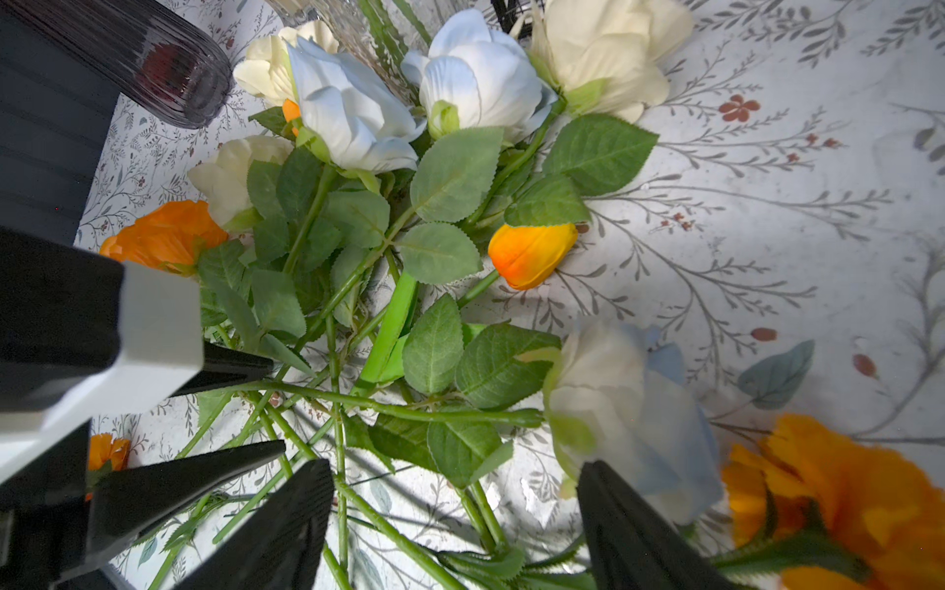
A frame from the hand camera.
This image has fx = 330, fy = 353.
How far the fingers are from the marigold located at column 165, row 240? 32.4 centimetres.
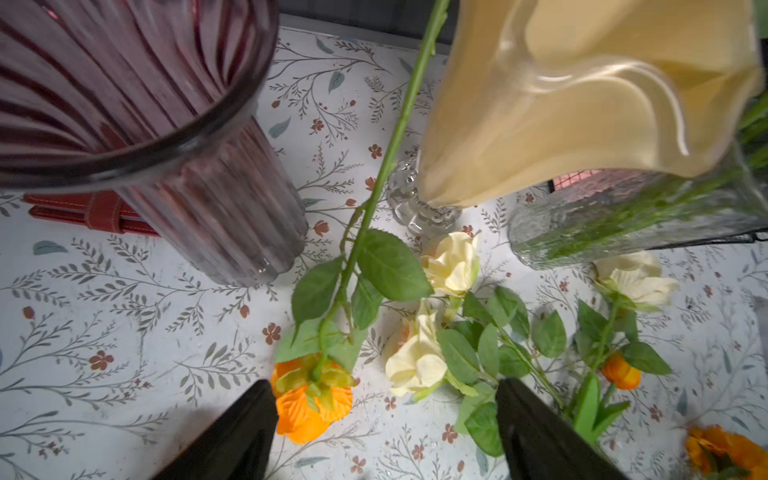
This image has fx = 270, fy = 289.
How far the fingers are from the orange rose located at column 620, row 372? 33.9 centimetres.
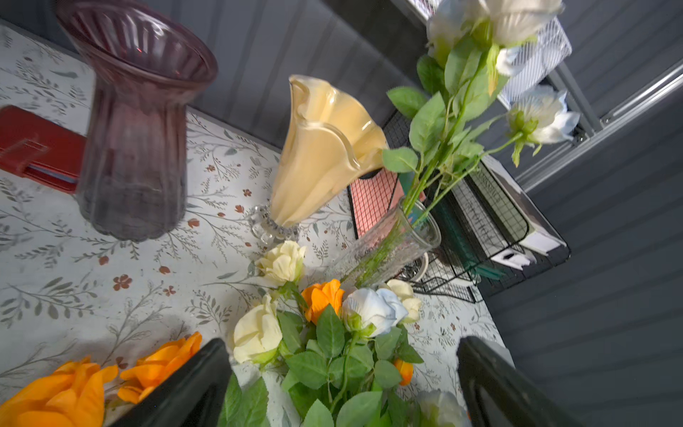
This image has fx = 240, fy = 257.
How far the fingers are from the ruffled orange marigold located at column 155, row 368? 20.1 centimetres.
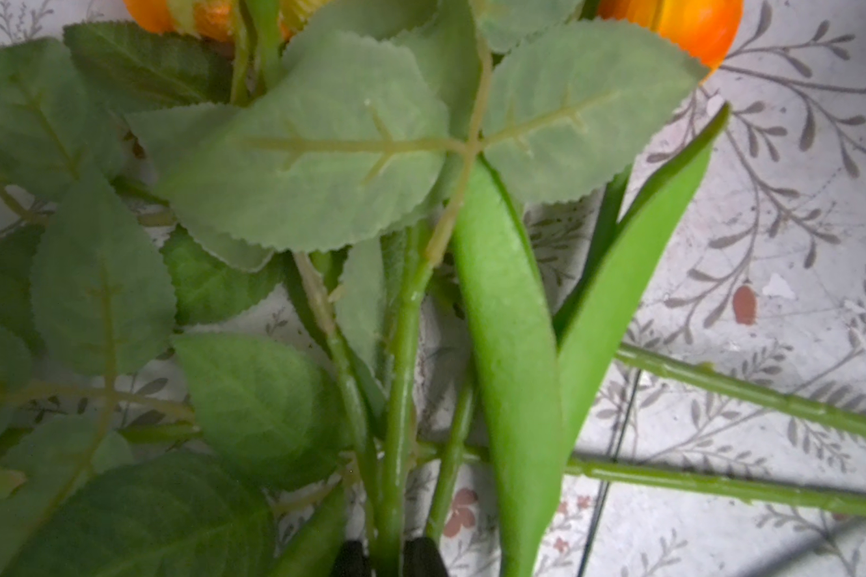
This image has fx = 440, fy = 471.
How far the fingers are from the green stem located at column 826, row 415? 12.7 centimetres.
